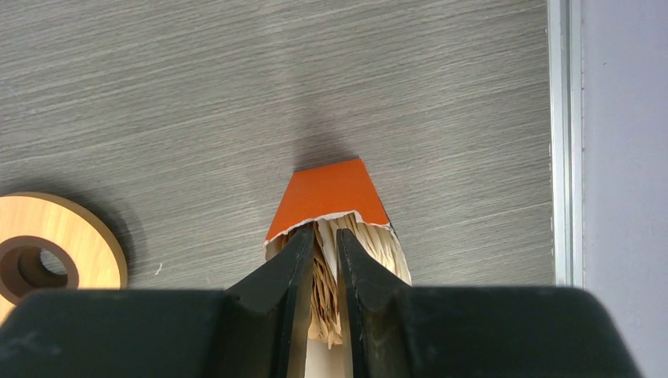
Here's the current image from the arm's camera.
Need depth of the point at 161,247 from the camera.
27.4 centimeters
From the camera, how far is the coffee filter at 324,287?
14.9 centimeters
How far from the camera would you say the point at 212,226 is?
27.1 centimeters
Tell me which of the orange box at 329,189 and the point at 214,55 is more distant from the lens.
the point at 214,55
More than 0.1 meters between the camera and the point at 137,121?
yes
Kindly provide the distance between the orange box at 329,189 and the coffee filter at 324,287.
6.0 centimeters
